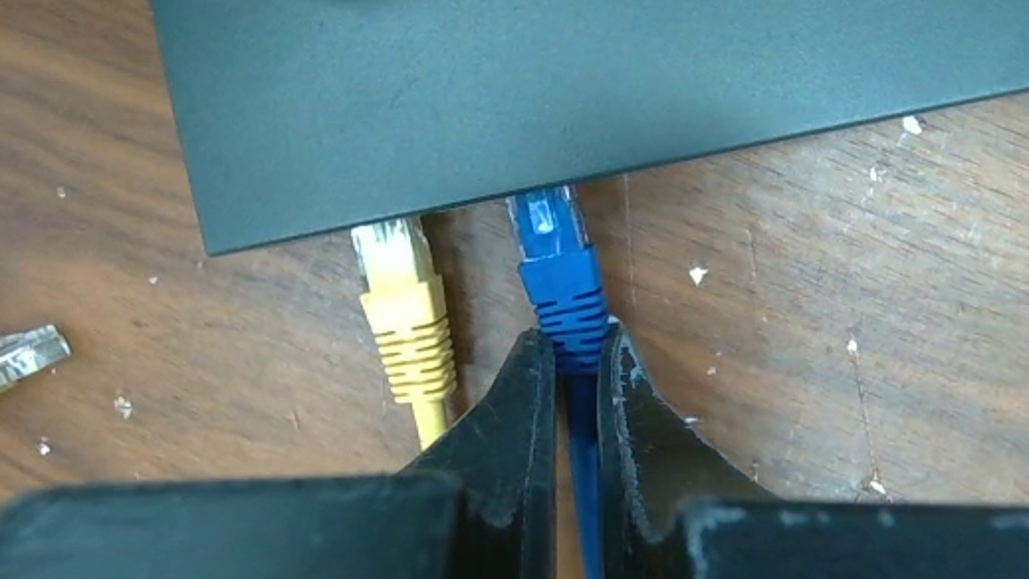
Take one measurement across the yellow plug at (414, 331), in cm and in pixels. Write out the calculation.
Actual span ≈ 1.3 cm
Edges: (376, 340), (447, 325)
Span in pixels = √((447 − 376)² + (340 − 325)²) = 73 px
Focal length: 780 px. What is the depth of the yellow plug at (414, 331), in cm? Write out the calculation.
Distance from the camera = focal length × actual span ÷ span in pixels = 780 × 1.3 ÷ 73 = 13.9 cm
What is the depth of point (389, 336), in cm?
14.1
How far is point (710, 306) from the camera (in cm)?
15.0
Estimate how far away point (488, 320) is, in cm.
15.5
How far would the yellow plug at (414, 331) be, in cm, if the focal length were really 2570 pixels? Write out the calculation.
Distance from the camera = focal length × actual span ÷ span in pixels = 2570 × 1.3 ÷ 73 = 45.8 cm
